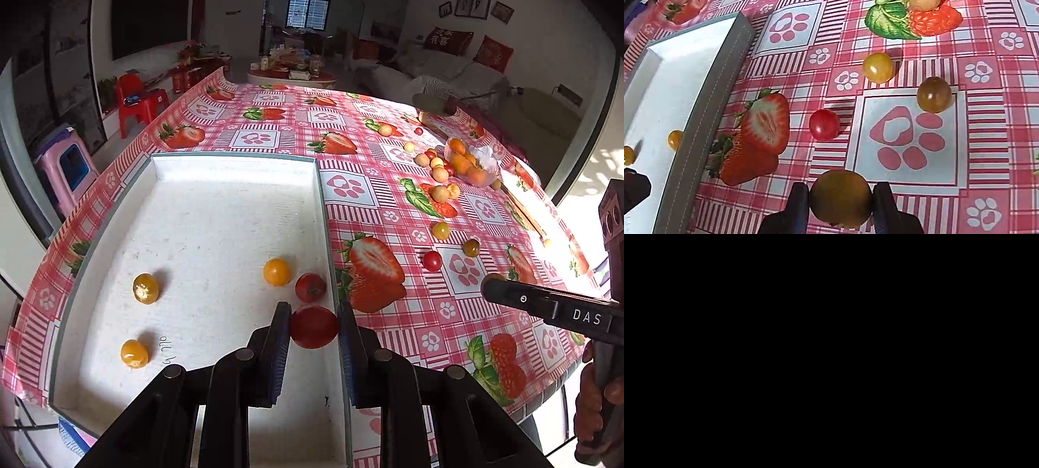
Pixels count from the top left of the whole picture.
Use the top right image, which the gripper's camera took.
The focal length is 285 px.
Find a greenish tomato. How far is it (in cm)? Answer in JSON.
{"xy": [841, 199], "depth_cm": 10.7}
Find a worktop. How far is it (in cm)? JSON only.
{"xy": [1031, 128], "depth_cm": 14.4}
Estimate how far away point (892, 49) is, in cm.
21.3
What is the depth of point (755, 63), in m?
0.27
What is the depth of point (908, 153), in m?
0.17
